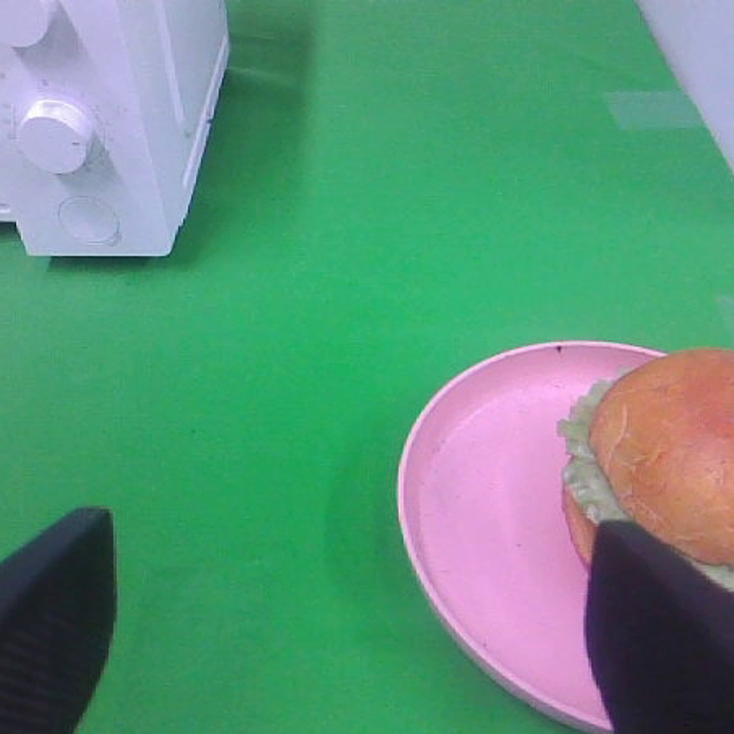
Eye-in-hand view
The plate at [501, 574] is positioned to the gripper's right.
For the TCP to aim directly at the white timer knob at [55, 130], the required in-plane correction is 15.4 centimetres left and 3.1 centimetres up.
Relative to my fingers, the round button at [88, 217] is on my left.
Compared with the fingertips, the burger sits off to the side by 14.1 centimetres right.
Projected onto the approach axis, the distance from the fingertips to the burger comes to 18.4 centimetres.
Only counting the approach direction, the white timer knob at [55, 130] is forward of the fingertip plane by 35.1 centimetres.
